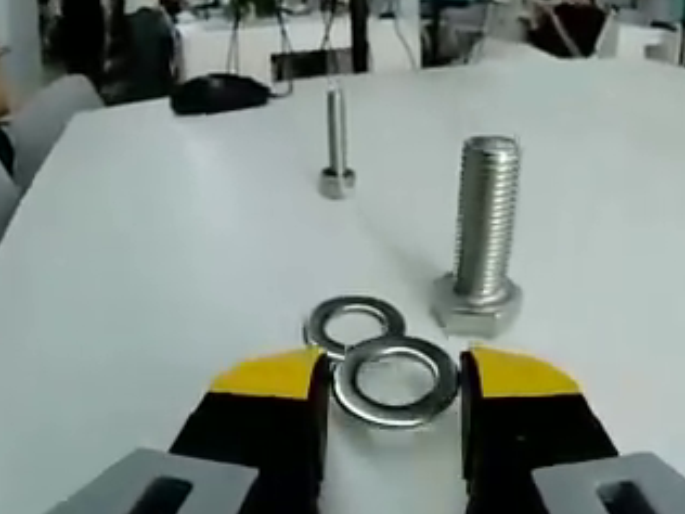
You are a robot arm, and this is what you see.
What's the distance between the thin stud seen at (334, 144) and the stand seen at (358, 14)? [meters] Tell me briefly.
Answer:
Best guess: 0.664m.
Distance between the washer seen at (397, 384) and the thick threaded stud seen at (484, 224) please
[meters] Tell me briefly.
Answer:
roughly 0.057m
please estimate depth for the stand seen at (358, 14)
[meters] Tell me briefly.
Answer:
Maybe 0.780m.
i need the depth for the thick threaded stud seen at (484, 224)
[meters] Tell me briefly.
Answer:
0.139m or so.
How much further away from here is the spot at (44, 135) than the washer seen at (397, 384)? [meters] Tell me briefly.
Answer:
About 0.492m.
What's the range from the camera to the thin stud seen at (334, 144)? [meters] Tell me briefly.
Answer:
Its depth is about 0.248m.
